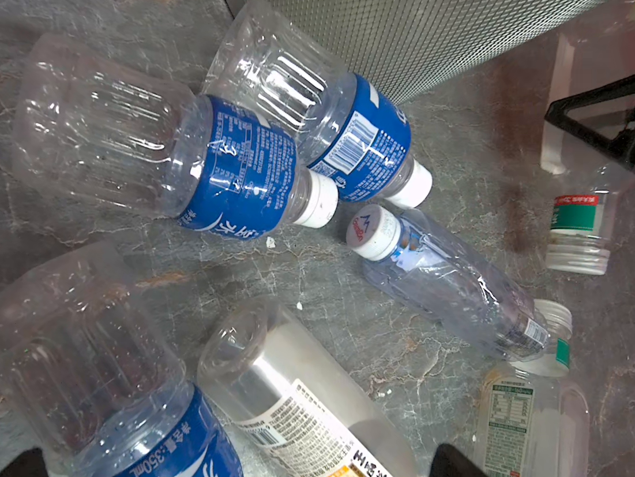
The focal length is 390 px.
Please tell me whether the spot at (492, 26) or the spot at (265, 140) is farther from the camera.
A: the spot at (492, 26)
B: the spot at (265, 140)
A
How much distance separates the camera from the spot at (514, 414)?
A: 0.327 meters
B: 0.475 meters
A
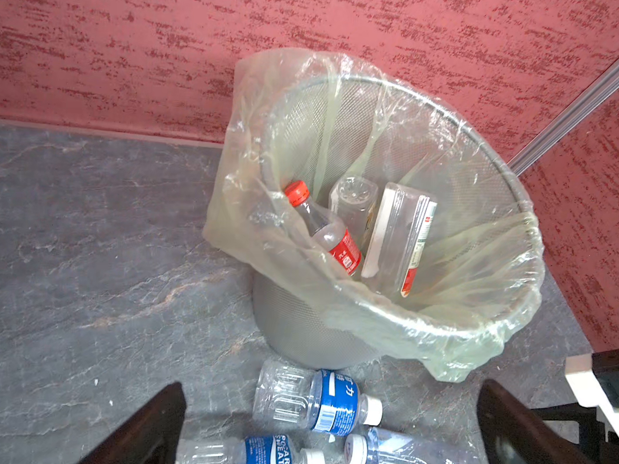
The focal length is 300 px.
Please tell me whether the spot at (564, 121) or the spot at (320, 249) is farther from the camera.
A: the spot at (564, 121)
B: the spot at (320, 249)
A
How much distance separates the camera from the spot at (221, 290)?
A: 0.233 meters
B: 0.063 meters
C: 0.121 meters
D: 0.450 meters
D
